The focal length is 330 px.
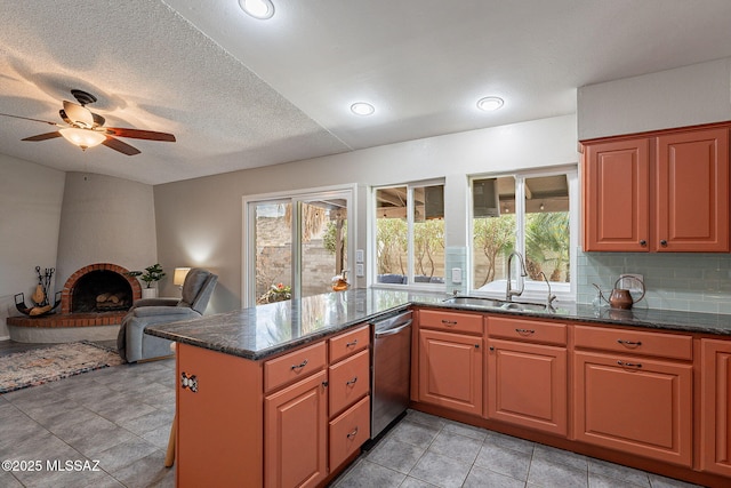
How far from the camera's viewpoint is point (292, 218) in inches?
163

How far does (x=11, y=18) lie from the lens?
2.12m

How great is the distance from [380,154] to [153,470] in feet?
10.2

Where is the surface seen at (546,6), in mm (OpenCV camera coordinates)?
(893, -1171, 1640)

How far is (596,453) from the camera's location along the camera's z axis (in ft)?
6.72

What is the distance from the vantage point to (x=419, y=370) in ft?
8.44

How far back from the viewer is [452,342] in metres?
2.45

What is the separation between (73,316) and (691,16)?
23.1 feet

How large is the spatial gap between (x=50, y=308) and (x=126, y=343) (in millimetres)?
2313

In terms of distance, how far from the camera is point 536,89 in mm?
2367

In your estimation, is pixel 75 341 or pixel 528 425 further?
pixel 75 341

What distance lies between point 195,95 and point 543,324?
3250 mm

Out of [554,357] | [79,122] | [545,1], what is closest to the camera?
[545,1]

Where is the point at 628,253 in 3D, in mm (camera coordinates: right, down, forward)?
(1880, 65, 2375)

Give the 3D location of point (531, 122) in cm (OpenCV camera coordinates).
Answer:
(140, -102, 281)

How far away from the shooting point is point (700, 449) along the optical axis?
1.77 metres

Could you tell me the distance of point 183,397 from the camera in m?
1.57

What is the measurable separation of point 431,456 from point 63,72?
394 cm

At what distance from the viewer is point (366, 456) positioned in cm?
205

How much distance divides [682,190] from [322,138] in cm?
288

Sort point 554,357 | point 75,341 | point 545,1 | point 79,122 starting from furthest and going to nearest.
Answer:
1. point 75,341
2. point 79,122
3. point 554,357
4. point 545,1

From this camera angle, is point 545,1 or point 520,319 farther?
point 520,319
